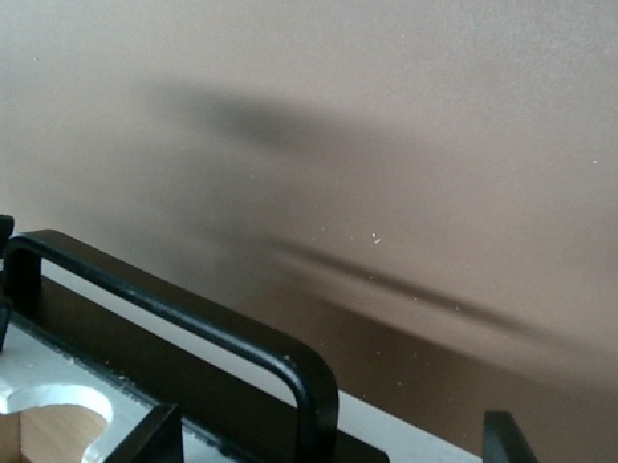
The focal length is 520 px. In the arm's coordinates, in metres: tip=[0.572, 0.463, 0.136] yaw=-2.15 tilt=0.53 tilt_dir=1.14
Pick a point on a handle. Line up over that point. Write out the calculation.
Handle: pixel (281, 354)
Where the gripper would land: (338, 421)
Error right in the picture ≈ -0.007 m
Error up in the picture ≈ 0.029 m
Picture right, in the arm's axes = (cos(yaw), sin(yaw)) = (cos(-2.15), sin(-2.15)) = (-0.547, -0.837)
Picture up, in the arm's axes = (-sin(yaw), cos(yaw)) = (0.837, -0.547)
Move = error right · picture right + error up · picture up = -0.007 · (-0.547, -0.837) + 0.029 · (0.837, -0.547) = (0.028, -0.010) m
Goal = tip + move = (0.572, 0.463) + (0.028, -0.010) = (0.600, 0.453) m
Distance to move = √(0.028² + (-0.010)²) = 0.030 m
Lined up to begin with (within 0.02 m)? 0.030 ≥ 0.02, so no
